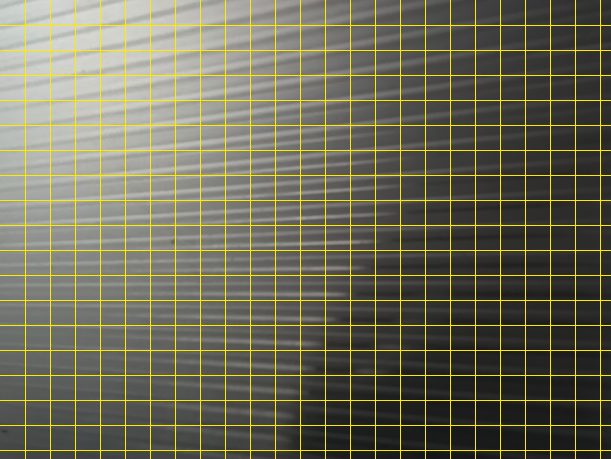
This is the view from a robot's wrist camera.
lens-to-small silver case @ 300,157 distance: 10.6 cm.
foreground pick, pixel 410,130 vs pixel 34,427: Pixel 410,130.
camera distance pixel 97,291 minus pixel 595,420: 3.7 cm.
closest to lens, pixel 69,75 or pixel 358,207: Pixel 358,207.
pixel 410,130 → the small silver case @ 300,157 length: 2.4 cm.
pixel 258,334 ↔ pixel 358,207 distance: 3.5 cm.
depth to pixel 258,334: 11.2 cm.
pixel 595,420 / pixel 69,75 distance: 13.4 cm.
